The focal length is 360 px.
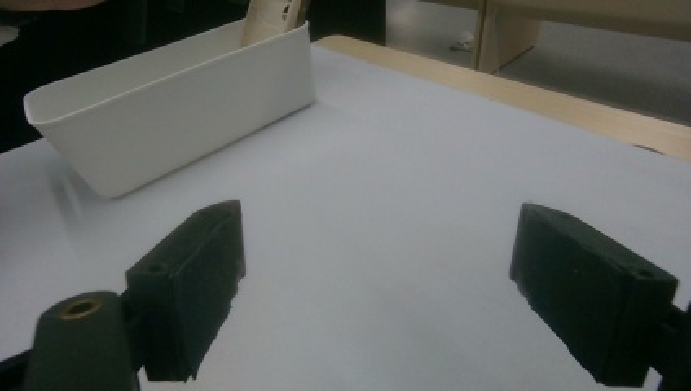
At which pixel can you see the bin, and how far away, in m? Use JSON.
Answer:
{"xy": [163, 98], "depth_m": 0.326}

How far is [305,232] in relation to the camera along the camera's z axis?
11.45 inches

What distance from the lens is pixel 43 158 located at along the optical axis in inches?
16.60

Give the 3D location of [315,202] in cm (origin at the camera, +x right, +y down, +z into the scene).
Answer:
(-2.6, 0.7, 31.5)

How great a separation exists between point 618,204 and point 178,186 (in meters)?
0.388

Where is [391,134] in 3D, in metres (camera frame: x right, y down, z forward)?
(0.050, -0.065, 0.378)

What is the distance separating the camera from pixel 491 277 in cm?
24.1

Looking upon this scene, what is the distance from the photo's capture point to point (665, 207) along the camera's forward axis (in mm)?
266

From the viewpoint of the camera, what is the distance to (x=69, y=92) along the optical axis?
35.3cm

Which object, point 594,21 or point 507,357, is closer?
point 507,357

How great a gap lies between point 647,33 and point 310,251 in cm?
162.9

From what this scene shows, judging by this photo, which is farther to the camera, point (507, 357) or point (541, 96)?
point (541, 96)

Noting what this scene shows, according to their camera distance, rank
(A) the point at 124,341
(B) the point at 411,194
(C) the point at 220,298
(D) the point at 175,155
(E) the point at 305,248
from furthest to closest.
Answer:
(D) the point at 175,155, (B) the point at 411,194, (E) the point at 305,248, (C) the point at 220,298, (A) the point at 124,341

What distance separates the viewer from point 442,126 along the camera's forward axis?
0.378 m

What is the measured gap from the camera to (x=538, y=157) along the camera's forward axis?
1.068 feet

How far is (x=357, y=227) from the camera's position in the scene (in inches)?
11.33

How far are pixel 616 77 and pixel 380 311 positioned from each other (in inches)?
81.98

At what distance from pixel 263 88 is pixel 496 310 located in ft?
1.019
